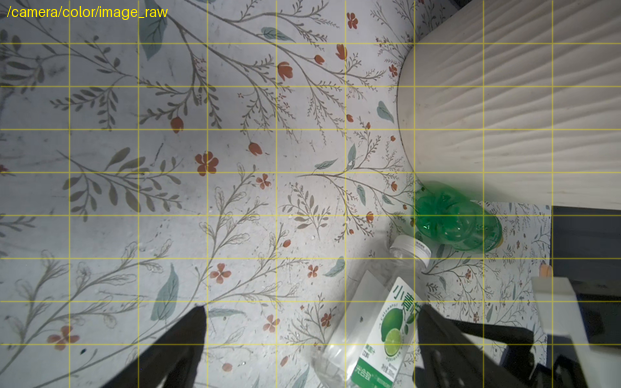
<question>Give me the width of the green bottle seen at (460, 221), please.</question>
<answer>Approx. 2.3 inches.</answer>
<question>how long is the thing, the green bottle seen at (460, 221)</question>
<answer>Approx. 4.6 inches.</answer>
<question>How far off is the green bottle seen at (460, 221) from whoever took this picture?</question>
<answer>Approx. 9.6 inches.</answer>
